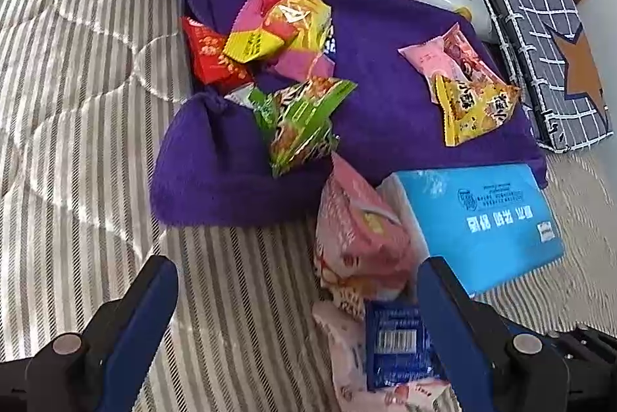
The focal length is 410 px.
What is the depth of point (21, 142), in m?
0.211
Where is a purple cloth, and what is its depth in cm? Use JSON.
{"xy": [213, 176], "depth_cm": 21.1}
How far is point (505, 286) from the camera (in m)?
0.304
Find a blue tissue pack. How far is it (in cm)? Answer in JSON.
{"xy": [488, 221], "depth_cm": 24.2}
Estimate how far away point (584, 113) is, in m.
0.491
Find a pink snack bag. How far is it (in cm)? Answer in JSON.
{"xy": [363, 251], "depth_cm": 19.2}
